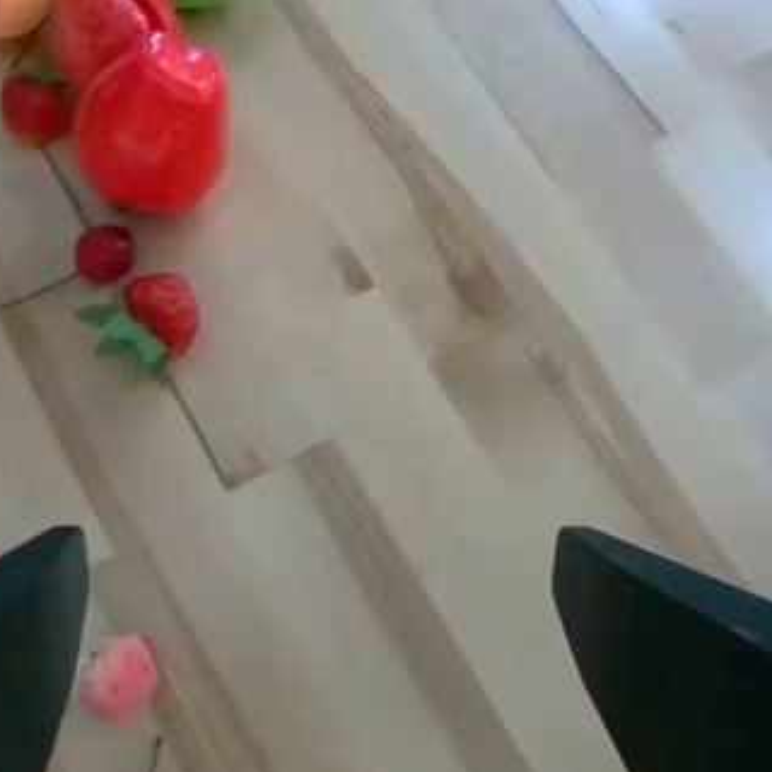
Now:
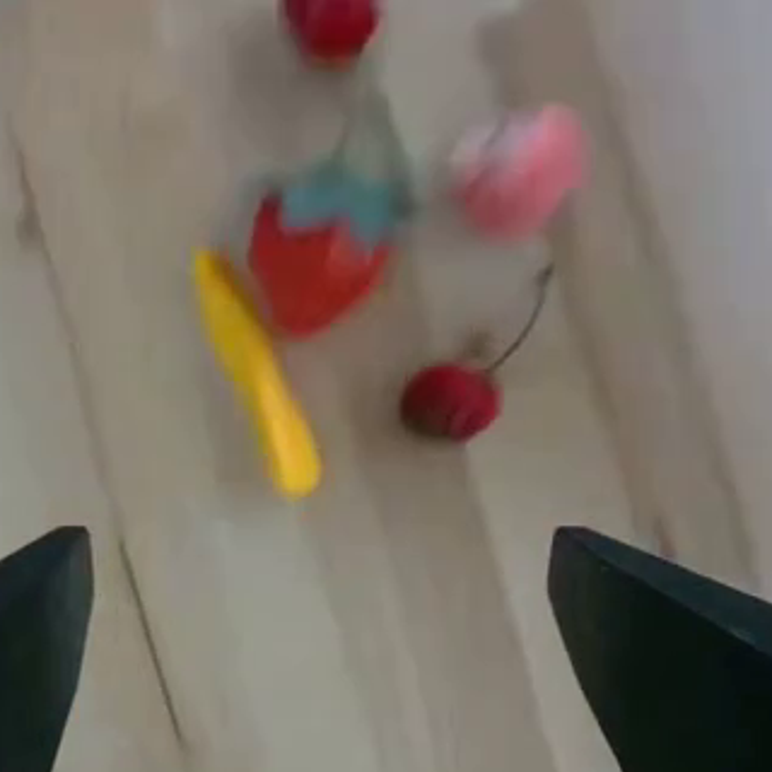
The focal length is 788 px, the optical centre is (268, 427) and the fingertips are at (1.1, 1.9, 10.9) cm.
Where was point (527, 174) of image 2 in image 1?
[109, 687]
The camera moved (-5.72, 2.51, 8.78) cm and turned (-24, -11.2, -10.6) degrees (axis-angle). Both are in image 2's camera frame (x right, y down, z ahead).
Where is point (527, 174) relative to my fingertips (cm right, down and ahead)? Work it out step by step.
Same point in image 1: (109, 687)
Lens distortion: small
Corrected for the turn = (109, 687) rotated by (24, 11.2, 10.6) degrees = (257, 329)
Parallax in x = 257 − 527 = -270 px
Pixels from centre = 257 − 268 = -11 px
Depth = (focal length × move right − pixels from centre × move ahead) ÷ parallax = (788 × (-5.72) − (-11) × 8.78) ÷ (-270) = (-4507.36 − (-96.58)) ÷ (-270) = -4410.78 ÷ (-270) = 16.3 cm
Right of the camera = (x − centre x) × depth ÷ focal length = (527 − 268) × 16.3 ÷ 788 = 5.4 cm
Down from the camera = (y − centre y) × depth ÷ focal length = (174 − 427) × 16.3 ÷ 788 = -5.2 cm
Offset = (right, down, depth) − fingertips = (5.4, -5.2, 16.3) − (1.1, 1.9, 10.9) = (4.3, -7.1, 5.4) cm
Would closing now pinch that exact spot? no
